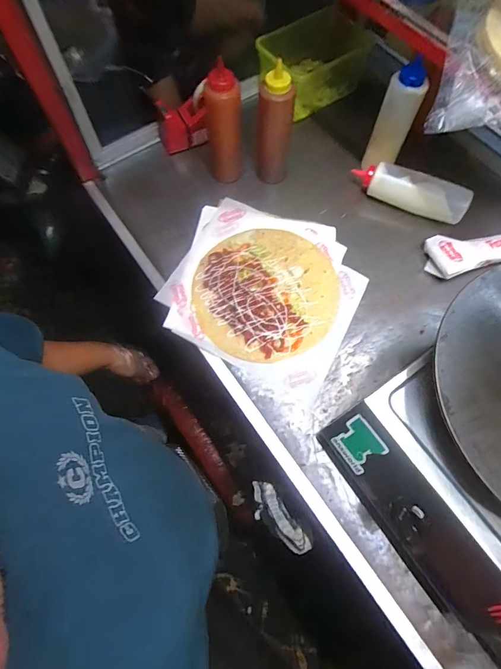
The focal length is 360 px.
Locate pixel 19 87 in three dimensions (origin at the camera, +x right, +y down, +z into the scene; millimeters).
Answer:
(-681, -728, 1060)

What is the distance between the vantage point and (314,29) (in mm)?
799

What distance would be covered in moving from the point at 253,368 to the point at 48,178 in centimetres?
110.8

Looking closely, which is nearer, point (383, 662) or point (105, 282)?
point (383, 662)

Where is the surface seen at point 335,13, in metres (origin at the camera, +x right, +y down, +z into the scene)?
(0.184, -0.692, 0.776)

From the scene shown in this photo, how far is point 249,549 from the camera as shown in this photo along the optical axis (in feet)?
4.525

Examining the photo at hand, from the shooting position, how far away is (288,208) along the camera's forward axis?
70.3 cm

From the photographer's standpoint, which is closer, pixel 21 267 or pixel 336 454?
pixel 336 454

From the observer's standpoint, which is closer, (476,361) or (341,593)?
(476,361)

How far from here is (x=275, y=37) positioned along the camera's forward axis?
0.775 meters

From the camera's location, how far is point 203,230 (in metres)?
0.681

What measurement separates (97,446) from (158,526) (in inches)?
4.20

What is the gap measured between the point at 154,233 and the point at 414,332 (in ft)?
1.685

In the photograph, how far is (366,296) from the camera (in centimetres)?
62.8

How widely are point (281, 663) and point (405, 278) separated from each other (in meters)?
1.402

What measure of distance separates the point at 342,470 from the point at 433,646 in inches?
8.89

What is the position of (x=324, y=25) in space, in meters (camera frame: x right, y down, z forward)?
(0.164, -0.684, 0.798)

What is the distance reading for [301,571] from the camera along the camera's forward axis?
1.384 meters

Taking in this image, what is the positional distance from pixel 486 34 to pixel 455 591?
63.5 centimetres

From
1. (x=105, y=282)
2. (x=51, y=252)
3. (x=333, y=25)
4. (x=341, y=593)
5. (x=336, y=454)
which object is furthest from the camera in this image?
(x=105, y=282)

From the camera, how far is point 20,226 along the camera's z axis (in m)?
1.476

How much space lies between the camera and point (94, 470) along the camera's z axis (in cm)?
30.6

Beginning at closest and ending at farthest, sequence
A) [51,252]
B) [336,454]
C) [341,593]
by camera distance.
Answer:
[336,454] < [341,593] < [51,252]
